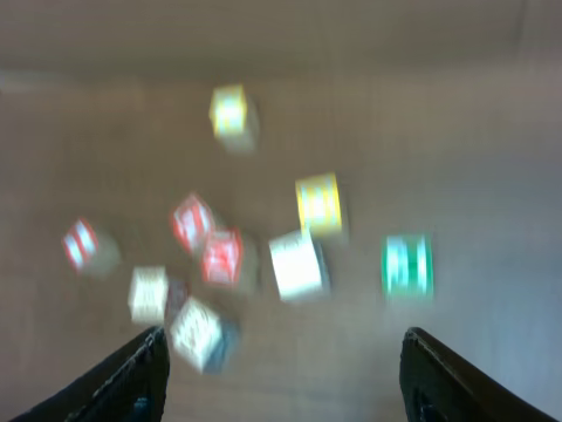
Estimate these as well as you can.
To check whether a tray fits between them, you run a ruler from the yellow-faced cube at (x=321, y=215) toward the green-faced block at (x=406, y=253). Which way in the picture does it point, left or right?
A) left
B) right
B

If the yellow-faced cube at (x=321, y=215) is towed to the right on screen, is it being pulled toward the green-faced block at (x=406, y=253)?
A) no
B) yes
B

